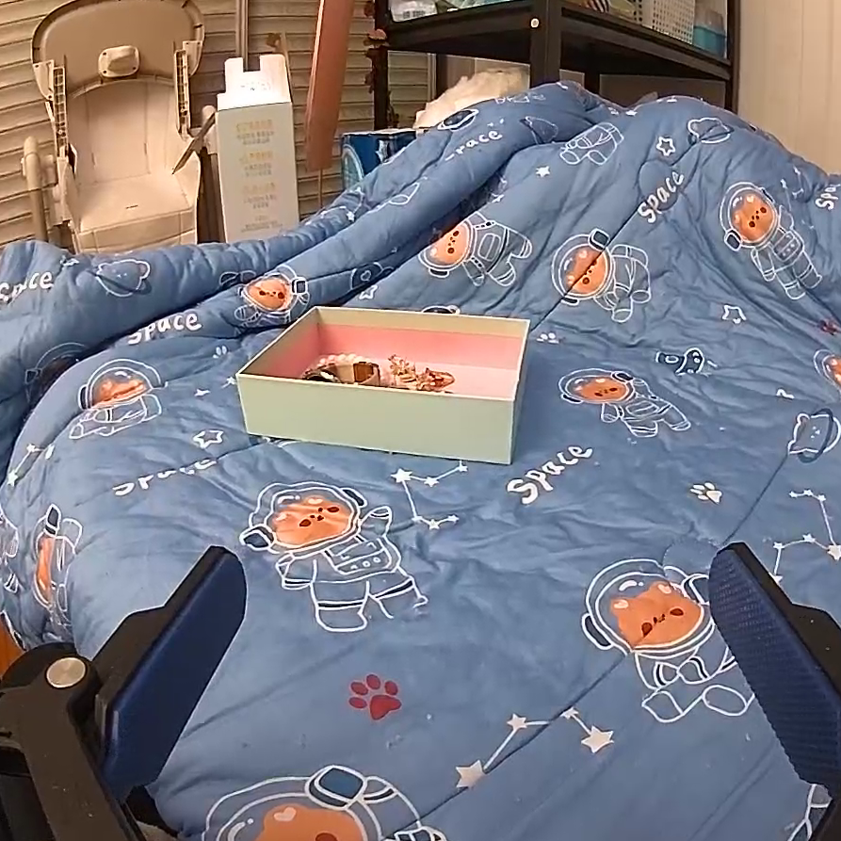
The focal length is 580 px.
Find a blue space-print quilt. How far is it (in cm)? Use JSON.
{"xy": [477, 749], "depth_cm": 19.2}
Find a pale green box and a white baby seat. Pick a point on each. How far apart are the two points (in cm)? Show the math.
Pale green box: at (368, 417), depth ≈ 38.3 cm
White baby seat: at (117, 56), depth ≈ 106.7 cm
Gap across the image ≈ 116.0 cm
Depth gap = 106.7 - 38.3 = 68.4 cm
Total distance = √(gap across the image² + depth gap²) = √(116.0² + 68.4²) = 134.7 cm
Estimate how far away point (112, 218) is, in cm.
116.2
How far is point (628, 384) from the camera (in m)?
0.49
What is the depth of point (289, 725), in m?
0.19
